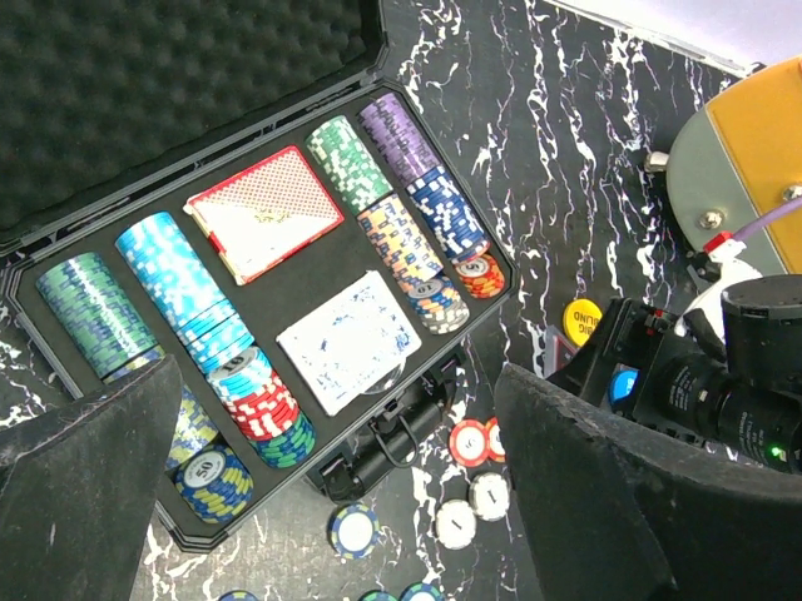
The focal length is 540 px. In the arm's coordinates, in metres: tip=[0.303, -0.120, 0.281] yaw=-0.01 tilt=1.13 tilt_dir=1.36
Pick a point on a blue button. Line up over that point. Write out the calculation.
Blue button: at (623, 382)
Spot straight below the gripper: (202, 397)
Offset right in the image ≈ 0.306 m
Offset up in the image ≈ 0.014 m
Image right, in the arm's axes = (cos(yaw), sin(yaw)) = (cos(-0.01), sin(-0.01)) = (1.000, -0.010)
Image up, in the arm's axes = (-sin(yaw), cos(yaw)) = (0.010, 1.000)
Move = offset right × image right + offset up × image up = 0.306 × (1.000, -0.010) + 0.014 × (0.010, 1.000) = (0.306, 0.011) m
Target = tip + move = (0.303, -0.120) + (0.306, 0.011) = (0.609, -0.109) m
Distance to move = √(0.306² + 0.011²) = 0.306 m
Lined up to begin with (within 0.02 m)? 0.306 ≥ 0.02, so no
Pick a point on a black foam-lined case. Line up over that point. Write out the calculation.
Black foam-lined case: at (62, 115)
Spot straight below the gripper: (202, 397)
Offset right in the image ≈ -0.096 m
Offset up in the image ≈ 0.161 m
Image right, in the arm's axes = (cos(yaw), sin(yaw)) = (cos(-0.01), sin(-0.01)) = (1.000, -0.010)
Image up, in the arm's axes = (-sin(yaw), cos(yaw)) = (0.010, 1.000)
Move = offset right × image right + offset up × image up = -0.096 × (1.000, -0.010) + 0.161 × (0.010, 1.000) = (-0.094, 0.162) m
Target = tip + move = (0.303, -0.120) + (-0.094, 0.162) = (0.209, 0.042) m
Distance to move = √((-0.094)² + 0.162²) = 0.187 m
Lined up to begin with (within 0.02 m)? 0.187 ≥ 0.02, so no
